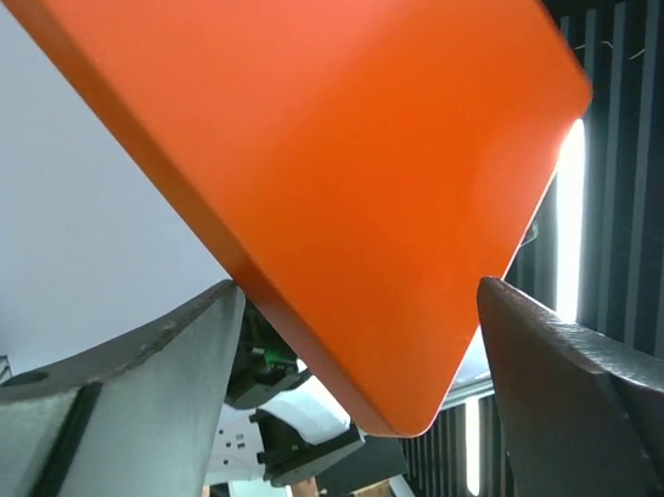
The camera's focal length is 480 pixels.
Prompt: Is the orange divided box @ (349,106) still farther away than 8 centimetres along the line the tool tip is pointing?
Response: no

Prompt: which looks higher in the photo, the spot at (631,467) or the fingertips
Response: the fingertips

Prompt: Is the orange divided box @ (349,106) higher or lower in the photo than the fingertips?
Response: higher

